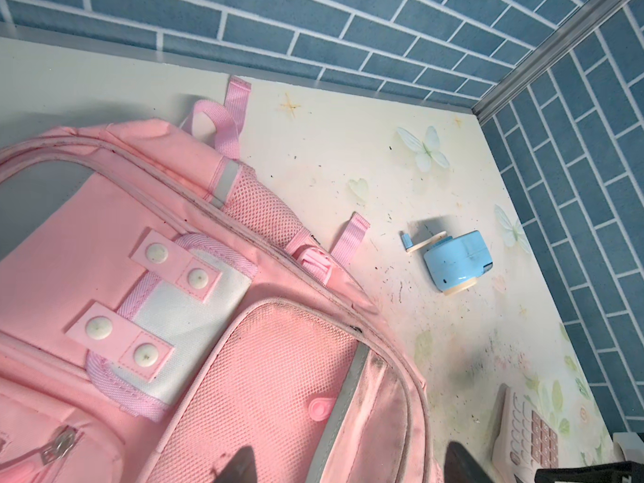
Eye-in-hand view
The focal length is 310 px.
Query: left or right of the gripper, the bag at column 143, row 328?
Result: left
Query: Based on this wrist cam shot, is the blue pencil sharpener at column 458, row 258 left of where the TCP is now?
Result: No.
Query: Determine if the end effector, advanced 60 centimetres along its pointing direction, would still be short of the blue pencil sharpener at column 458, row 258.
Result: No.
Query: How far is the bag at column 143, row 328 in front of your fingers, counting only the direction they point in centimetres? No need to be exact.
Result: 12
Query: How far would my fingertips travel in a straight line to get to the pink strap at column 349, row 241 in centimetres? No need to be exact.
Result: 32
